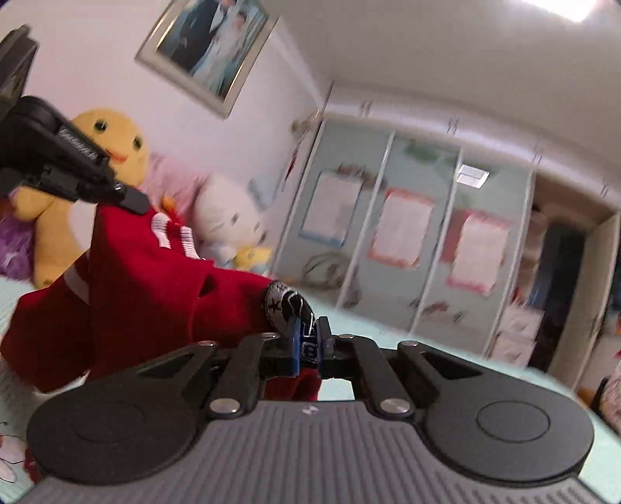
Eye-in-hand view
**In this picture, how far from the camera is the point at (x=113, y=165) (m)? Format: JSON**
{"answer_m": 0.72}

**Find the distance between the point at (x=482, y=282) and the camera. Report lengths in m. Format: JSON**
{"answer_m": 2.13}

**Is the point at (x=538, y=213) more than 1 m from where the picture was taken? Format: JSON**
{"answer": true}

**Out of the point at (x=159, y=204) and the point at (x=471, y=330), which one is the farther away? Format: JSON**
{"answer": "point at (x=471, y=330)"}

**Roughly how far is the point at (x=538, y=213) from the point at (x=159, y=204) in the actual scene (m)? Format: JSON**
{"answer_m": 2.94}

